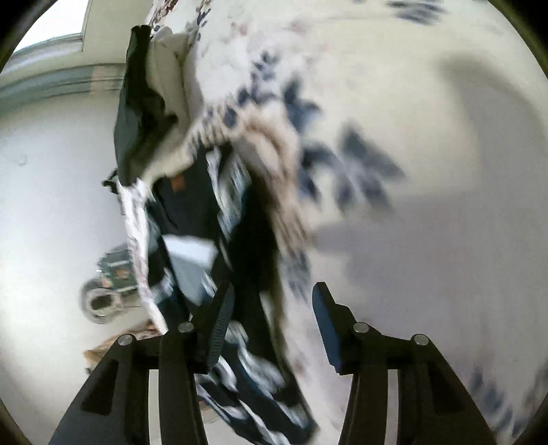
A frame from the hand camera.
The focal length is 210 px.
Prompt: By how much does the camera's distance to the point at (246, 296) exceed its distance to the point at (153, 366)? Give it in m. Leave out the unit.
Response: 0.133

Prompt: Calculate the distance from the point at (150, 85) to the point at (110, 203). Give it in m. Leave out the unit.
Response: 1.929

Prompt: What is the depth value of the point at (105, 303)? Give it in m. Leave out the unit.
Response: 1.513

